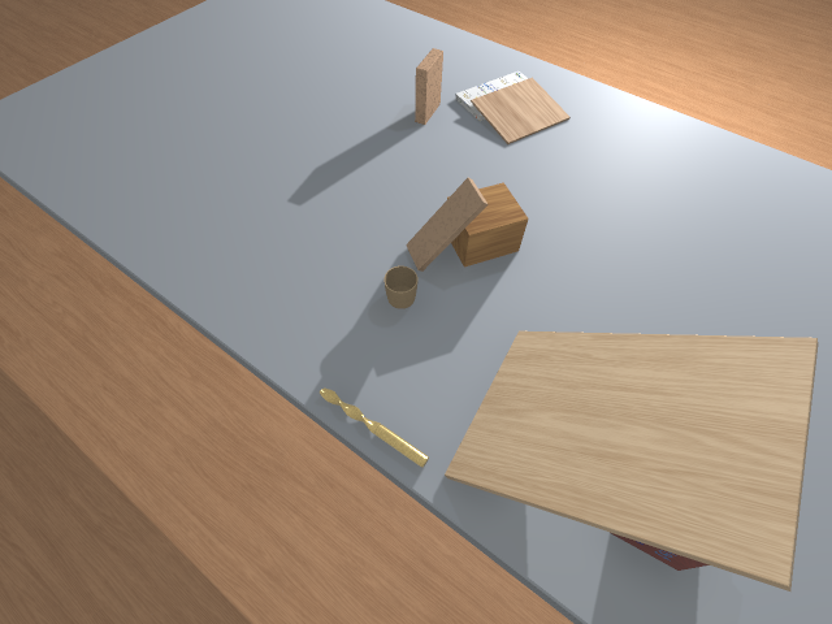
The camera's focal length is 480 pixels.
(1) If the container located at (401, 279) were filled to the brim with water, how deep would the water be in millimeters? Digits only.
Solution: 33
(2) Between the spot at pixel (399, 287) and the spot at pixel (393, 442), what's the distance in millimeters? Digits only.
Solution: 185
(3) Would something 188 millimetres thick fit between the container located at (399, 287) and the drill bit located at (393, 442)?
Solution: No
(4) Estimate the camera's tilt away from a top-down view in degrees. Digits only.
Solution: 33
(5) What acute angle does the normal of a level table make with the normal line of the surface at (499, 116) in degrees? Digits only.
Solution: 8
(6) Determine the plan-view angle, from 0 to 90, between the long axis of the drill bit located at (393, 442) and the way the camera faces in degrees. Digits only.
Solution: 57
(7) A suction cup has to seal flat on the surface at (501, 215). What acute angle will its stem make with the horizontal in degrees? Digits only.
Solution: 90
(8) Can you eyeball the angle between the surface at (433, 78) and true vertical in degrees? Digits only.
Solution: 0
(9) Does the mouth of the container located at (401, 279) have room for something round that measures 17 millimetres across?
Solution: Yes
